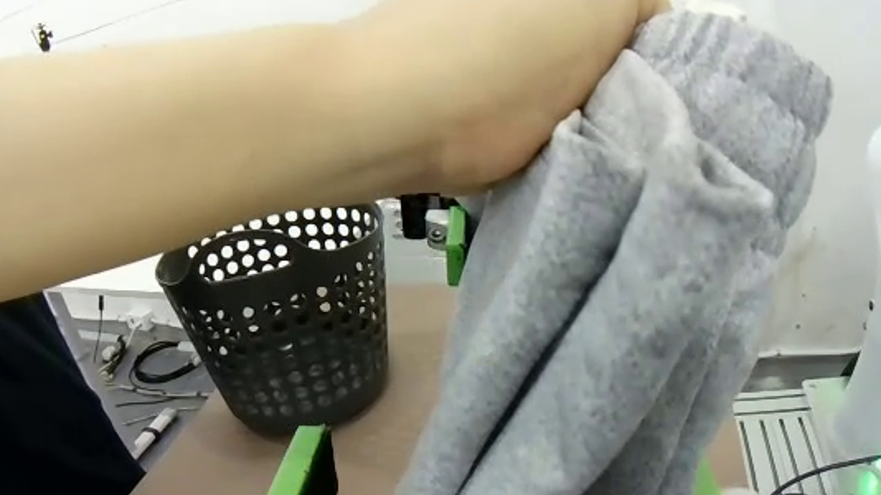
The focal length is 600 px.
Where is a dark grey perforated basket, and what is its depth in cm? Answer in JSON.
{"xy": [279, 299], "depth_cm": 50.5}
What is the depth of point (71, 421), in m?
0.54
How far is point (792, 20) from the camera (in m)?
1.31
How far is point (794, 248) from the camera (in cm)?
155.9
